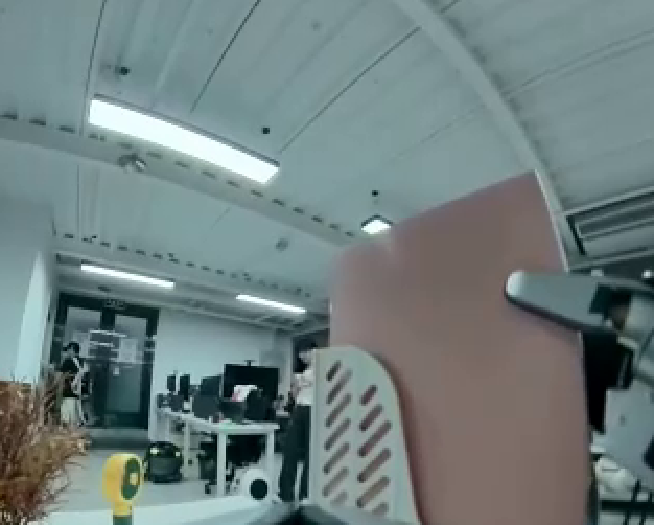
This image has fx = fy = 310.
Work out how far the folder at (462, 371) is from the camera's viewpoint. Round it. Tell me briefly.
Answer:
The folder at (462, 371) is at a depth of 0.2 m.
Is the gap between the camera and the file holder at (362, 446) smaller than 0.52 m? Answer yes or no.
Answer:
yes
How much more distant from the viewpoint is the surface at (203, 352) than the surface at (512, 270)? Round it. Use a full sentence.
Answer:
Relative to the camera, the surface at (203, 352) is deeper than the surface at (512, 270) by 4.6 m.
